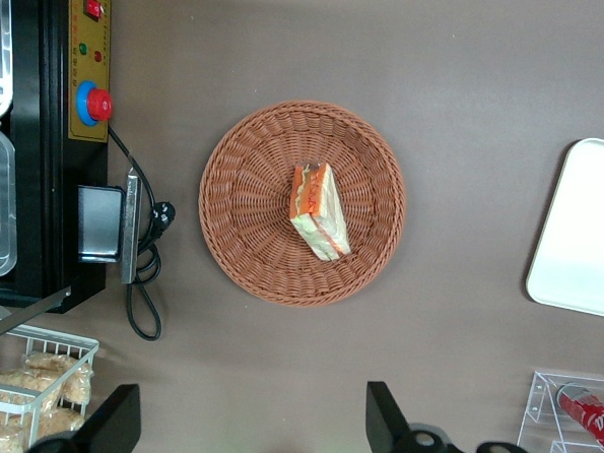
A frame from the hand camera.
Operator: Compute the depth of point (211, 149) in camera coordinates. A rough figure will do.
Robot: about 0.60 meters
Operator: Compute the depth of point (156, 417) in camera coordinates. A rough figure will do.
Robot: about 0.67 meters
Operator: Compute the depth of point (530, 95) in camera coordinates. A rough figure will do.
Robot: about 0.58 meters
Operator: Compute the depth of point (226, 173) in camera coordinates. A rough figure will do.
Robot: about 0.58 meters
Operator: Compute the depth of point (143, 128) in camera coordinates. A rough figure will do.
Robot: about 0.60 meters
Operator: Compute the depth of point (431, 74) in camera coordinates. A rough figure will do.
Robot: about 0.58 meters
